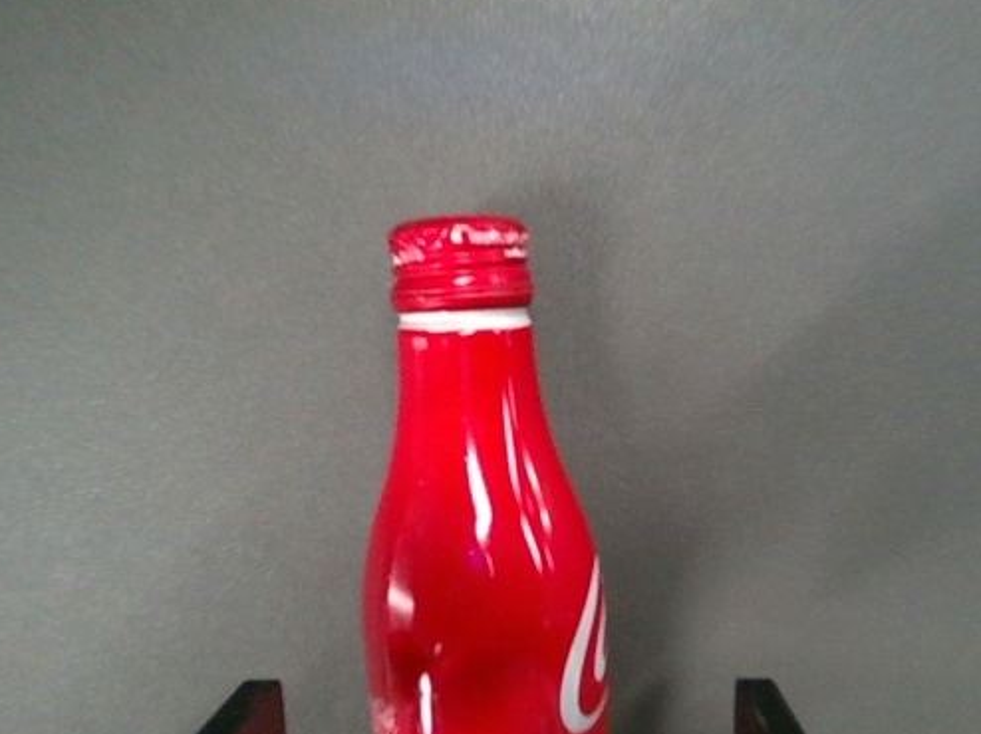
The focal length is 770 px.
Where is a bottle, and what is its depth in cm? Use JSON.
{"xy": [485, 608], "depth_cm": 13.8}
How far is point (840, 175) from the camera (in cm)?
17.6
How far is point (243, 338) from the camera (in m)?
0.178
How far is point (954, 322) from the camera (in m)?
0.182
